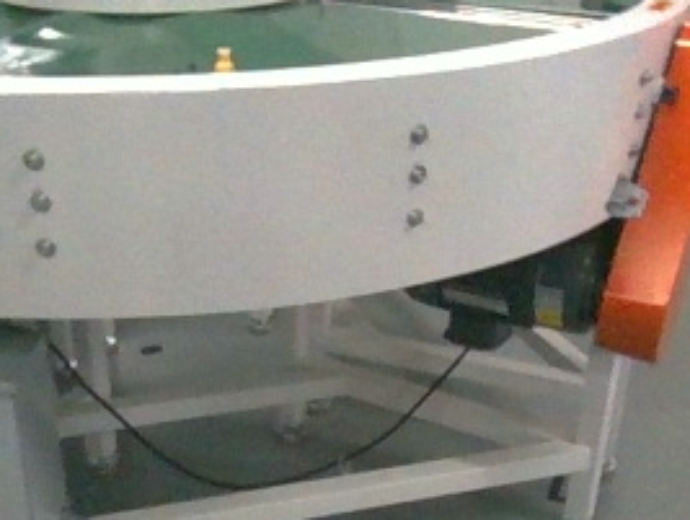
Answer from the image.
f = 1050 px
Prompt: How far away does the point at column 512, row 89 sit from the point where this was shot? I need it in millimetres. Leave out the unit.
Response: 1146

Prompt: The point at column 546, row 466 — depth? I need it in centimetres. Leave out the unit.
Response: 164.2

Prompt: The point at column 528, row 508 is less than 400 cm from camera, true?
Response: Yep.

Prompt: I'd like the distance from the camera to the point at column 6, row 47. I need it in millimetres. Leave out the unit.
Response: 1339

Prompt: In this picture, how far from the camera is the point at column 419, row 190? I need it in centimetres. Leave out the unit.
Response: 112.0

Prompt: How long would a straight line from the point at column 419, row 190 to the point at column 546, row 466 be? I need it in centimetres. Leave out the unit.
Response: 70.1

